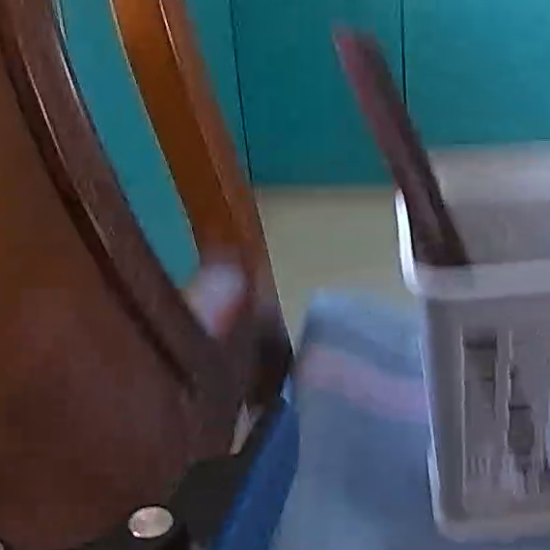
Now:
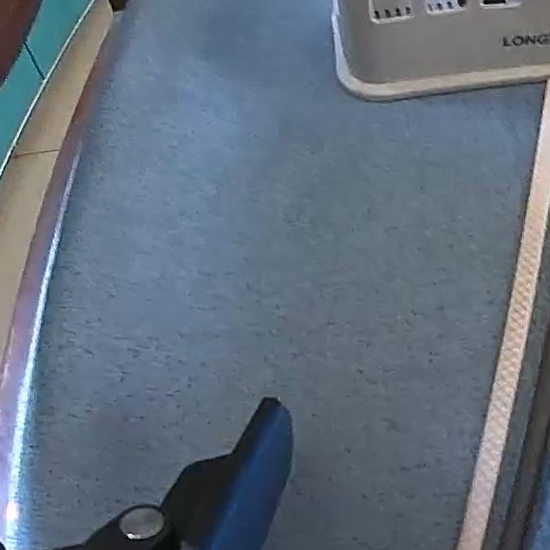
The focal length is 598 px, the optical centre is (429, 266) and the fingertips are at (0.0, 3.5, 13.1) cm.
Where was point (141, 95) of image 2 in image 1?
[299, 530]
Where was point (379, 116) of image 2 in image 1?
out of view
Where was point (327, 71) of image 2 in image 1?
[426, 513]
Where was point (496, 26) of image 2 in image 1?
[546, 492]
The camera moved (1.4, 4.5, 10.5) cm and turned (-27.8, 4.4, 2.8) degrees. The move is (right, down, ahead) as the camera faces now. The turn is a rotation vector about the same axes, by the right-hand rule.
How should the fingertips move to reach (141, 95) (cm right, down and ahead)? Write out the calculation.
In image 1: (299, 530)
Lens distortion: too large to triangulate
Estimated depth: about 17.3 cm
Right of the camera: about -9.4 cm
Down from the camera: about -5.6 cm
From the fingertips = (right, down, depth) - fingertips = (-9.4, -5.6, 17.3) - (0.0, 3.5, 13.1) = (-9.4, -9.1, 4.2) cm
Would closing now pinch that exact spot? no
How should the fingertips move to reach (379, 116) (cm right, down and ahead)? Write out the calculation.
In image 1: out of view, so can't triangulate
Estimated depth: about 17.9 cm
Right of the camera = (x - centre x) * depth / focal length = (379 - 429) * 17.9 / 598 = -1.5 cm
Down from the camera = (y - centre y) * depth / focal length = (116 - 266) * 17.9 / 598 = -4.5 cm
From the fingertips = (right, down, depth) - fingertips = (-1.5, -4.5, 17.9) - (0.0, 3.5, 13.1) = (-1.5, -8.0, 4.8) cm
Would closing now pinch that exact spot? no
